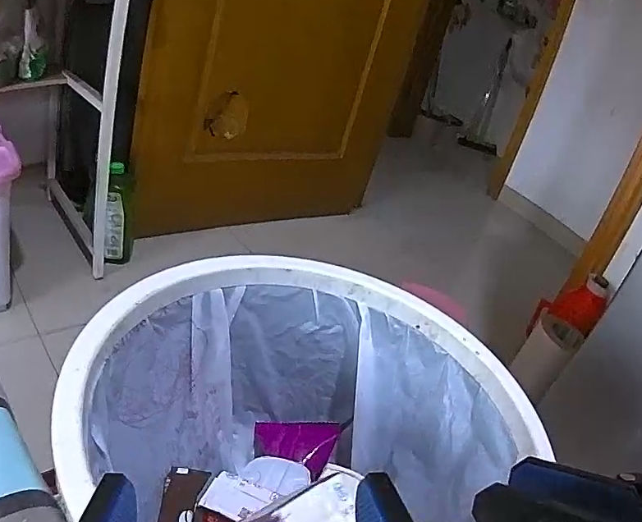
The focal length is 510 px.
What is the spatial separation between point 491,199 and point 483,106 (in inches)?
53.46

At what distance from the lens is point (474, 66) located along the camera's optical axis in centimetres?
320.8

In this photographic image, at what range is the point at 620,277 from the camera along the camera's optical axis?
3.494 ft

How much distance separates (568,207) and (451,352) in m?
2.29

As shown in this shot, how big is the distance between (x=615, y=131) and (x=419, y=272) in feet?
4.39

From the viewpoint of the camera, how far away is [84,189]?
3.613 feet

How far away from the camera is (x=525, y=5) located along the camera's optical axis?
3.15m

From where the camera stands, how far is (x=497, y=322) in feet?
4.76

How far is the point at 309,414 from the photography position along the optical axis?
0.36 meters

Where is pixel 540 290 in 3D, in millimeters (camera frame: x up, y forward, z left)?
(-80, 1774, -828)

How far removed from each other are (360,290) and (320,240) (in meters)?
1.19

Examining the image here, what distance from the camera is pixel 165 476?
10.71 inches

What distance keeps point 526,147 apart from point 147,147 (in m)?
1.93

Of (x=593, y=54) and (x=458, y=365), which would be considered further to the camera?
(x=593, y=54)

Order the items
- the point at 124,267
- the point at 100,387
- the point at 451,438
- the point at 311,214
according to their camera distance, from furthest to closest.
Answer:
the point at 311,214
the point at 124,267
the point at 451,438
the point at 100,387

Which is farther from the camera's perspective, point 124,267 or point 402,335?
point 124,267

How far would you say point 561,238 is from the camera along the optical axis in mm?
2310

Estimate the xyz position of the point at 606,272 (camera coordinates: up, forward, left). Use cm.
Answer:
(0.1, 109.1, -69.6)

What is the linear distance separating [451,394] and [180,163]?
1022 millimetres

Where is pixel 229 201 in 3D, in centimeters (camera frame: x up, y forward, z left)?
(16.3, 133.9, 24.1)

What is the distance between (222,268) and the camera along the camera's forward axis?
0.29 metres

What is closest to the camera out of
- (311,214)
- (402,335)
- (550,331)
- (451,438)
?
(451,438)
